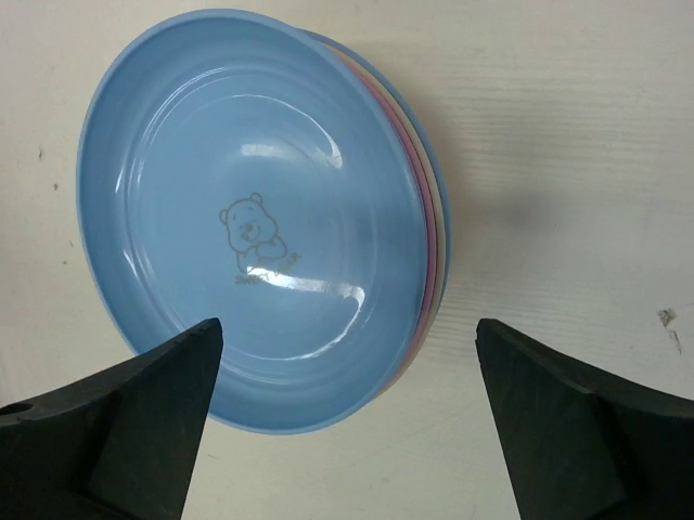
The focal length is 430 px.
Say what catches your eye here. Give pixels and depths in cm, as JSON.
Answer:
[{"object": "blue plate", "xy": [249, 218], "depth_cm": 22.6}]

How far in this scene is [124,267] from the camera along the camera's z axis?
255mm

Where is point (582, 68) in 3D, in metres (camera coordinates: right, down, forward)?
(0.111, -0.093, 0.203)

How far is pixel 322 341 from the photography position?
222mm

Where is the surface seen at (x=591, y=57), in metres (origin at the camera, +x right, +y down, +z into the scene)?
(0.114, -0.098, 0.201)

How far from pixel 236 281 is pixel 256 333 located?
0.103 ft

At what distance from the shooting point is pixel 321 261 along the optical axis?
0.703ft

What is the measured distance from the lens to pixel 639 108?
200mm

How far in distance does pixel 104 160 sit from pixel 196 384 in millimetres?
170

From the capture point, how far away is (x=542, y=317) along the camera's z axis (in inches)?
9.34

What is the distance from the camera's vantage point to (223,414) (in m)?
0.236

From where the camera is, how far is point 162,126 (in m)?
0.225

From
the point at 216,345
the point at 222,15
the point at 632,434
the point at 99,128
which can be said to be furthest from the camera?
the point at 99,128

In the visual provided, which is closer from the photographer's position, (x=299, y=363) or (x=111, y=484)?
(x=111, y=484)

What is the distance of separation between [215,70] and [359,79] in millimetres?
80

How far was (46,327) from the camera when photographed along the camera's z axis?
388mm

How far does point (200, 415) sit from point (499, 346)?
0.092m

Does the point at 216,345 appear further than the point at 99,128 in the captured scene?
No
